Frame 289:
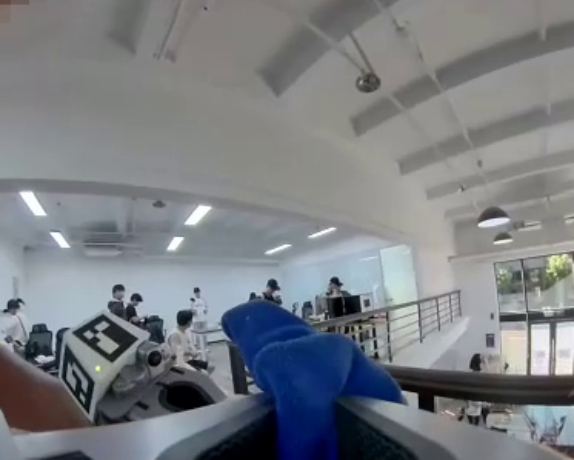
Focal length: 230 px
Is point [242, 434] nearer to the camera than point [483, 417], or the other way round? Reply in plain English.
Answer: Point [242, 434] is closer to the camera.
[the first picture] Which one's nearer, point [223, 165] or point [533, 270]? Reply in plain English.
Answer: Point [223, 165] is closer to the camera.
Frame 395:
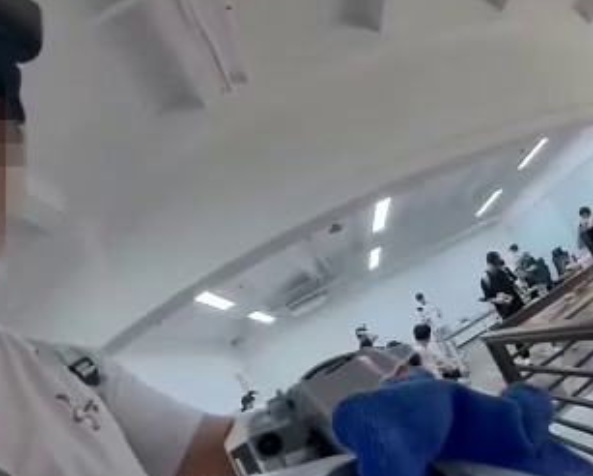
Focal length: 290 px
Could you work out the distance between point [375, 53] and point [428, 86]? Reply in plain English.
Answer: approx 0.54 m
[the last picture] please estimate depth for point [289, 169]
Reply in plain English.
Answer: It's about 2.09 m away.
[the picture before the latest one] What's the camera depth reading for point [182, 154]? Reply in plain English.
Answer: Depth: 1.90 m.
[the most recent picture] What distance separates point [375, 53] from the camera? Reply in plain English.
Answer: I'd say 2.36 m.
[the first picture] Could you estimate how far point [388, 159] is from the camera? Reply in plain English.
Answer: Roughly 4.14 m.
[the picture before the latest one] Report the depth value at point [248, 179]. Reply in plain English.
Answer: 2.23 m or so.
